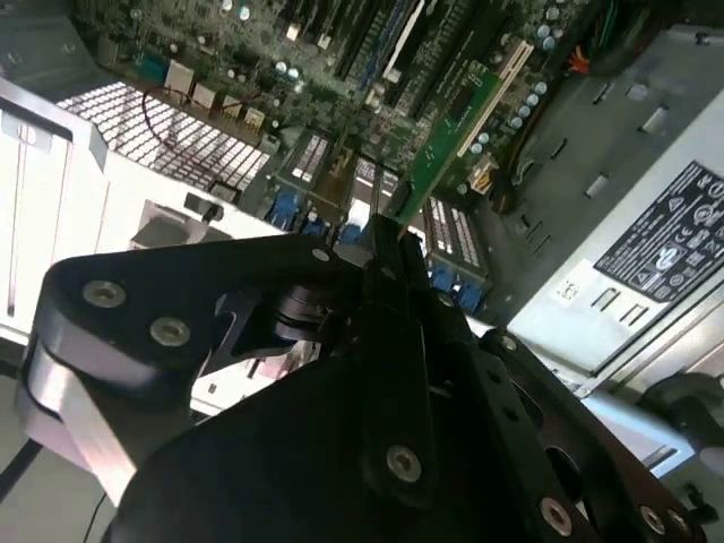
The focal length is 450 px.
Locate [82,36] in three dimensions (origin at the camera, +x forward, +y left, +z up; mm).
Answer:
(321, 202, 168)

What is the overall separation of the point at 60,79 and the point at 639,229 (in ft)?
1.056

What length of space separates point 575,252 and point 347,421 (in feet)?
0.614

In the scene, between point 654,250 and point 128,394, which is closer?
point 128,394

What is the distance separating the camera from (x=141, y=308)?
76 mm

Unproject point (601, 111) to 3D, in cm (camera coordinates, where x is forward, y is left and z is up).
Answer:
(25.6, -13.9, 9.0)

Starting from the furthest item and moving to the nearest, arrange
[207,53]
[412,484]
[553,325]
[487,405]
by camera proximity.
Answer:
[207,53] → [553,325] → [487,405] → [412,484]

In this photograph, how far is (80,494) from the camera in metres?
1.650

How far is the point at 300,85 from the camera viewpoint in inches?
12.94

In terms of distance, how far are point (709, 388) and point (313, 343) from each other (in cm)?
54.6

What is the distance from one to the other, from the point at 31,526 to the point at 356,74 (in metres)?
1.906

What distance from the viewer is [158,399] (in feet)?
0.235

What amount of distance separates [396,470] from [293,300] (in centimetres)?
5.6

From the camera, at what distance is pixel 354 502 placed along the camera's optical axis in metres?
0.064

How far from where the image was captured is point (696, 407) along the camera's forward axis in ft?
1.553

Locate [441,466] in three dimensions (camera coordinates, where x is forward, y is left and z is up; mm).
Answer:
(76, -14, -34)

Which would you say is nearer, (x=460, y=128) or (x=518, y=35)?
(x=460, y=128)

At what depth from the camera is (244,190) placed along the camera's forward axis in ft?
0.869

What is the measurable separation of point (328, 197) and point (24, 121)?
0.157 meters

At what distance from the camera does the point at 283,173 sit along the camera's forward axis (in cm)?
26.0

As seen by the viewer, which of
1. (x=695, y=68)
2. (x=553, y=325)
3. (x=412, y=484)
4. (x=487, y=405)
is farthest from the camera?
(x=553, y=325)

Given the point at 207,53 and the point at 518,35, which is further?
the point at 207,53

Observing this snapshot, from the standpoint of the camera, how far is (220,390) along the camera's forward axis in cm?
54.3
